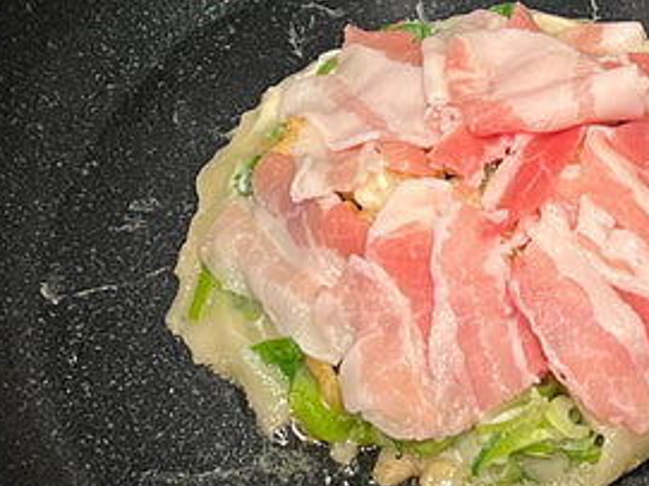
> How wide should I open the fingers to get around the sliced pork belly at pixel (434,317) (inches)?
Around 1.4 inches.
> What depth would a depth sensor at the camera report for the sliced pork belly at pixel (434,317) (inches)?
Around 22.6 inches.
